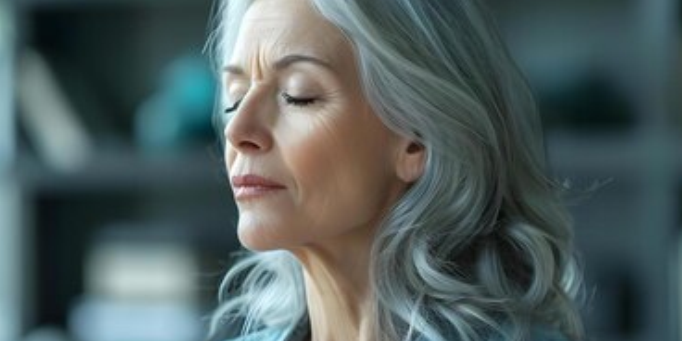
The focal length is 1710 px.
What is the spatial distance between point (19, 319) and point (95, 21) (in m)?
0.74

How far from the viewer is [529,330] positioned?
1427mm

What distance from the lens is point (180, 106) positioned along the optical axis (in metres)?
3.70

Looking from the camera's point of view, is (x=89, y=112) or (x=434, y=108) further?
(x=89, y=112)

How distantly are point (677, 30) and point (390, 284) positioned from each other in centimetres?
218

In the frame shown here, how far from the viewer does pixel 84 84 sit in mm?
3947

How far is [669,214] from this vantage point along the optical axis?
11.4 ft

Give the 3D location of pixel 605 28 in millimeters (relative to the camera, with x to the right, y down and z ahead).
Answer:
(576, -309, 3774)

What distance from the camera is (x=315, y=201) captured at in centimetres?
140

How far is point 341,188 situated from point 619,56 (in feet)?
8.05

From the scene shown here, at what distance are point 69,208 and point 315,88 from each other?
2676mm

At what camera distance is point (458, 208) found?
141 cm

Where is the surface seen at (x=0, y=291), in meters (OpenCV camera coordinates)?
(-0.80, 0.28, 3.97)

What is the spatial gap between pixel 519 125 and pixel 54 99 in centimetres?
248

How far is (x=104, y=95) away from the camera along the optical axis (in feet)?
13.1

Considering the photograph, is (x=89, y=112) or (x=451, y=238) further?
(x=89, y=112)

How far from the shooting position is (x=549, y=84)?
3.69m

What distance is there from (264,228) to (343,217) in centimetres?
7

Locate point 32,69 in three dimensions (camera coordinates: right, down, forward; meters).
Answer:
(-0.69, -0.23, 3.80)

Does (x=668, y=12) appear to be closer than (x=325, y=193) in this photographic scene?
No

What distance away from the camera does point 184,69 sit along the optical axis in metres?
3.71
